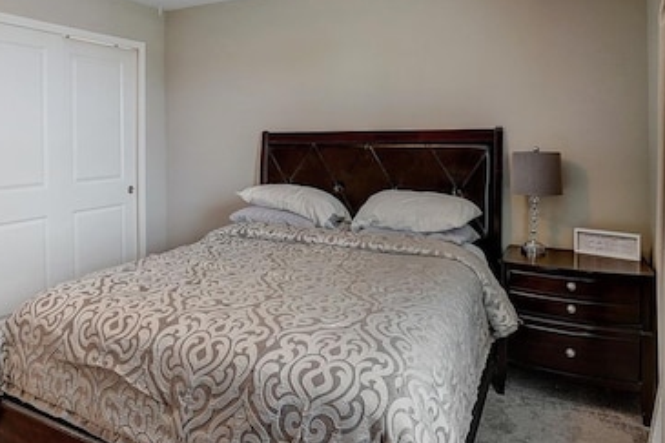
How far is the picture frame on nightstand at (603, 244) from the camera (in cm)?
275.2
